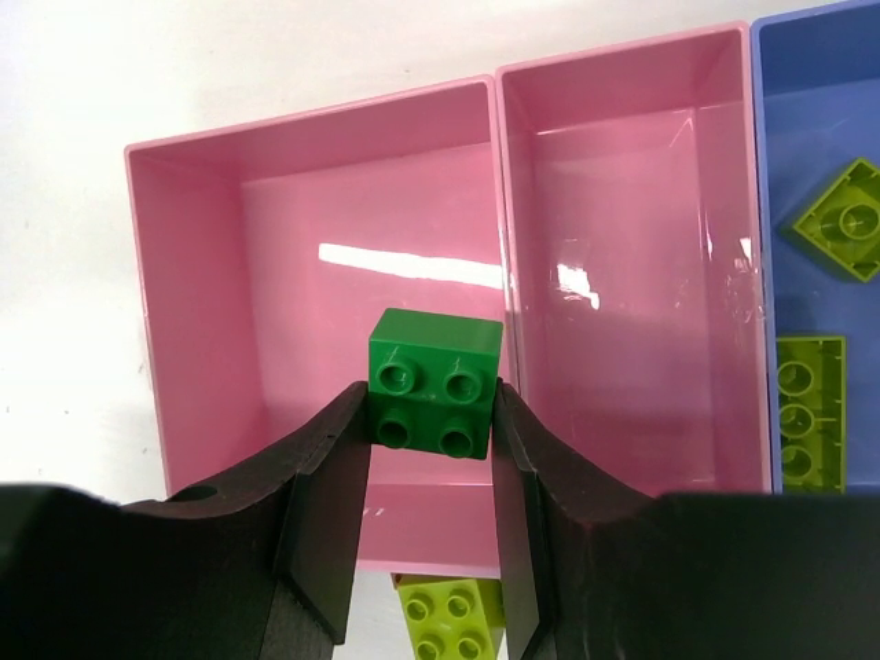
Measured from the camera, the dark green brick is 12.8 cm away.
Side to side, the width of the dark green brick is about 3.1 cm.
